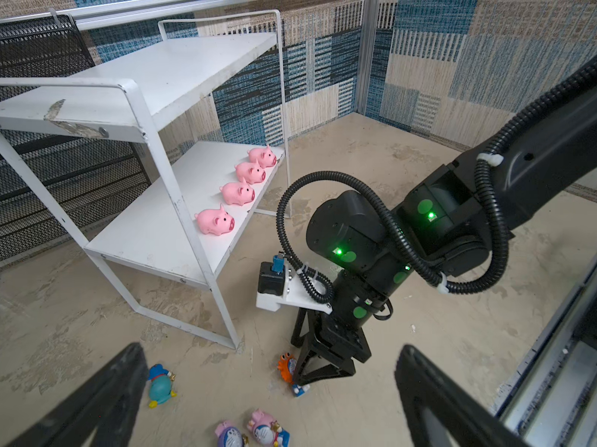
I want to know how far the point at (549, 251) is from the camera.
~0.505 m.
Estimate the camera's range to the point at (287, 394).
~0.348 m.
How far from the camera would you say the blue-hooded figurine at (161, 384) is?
~0.333 m.
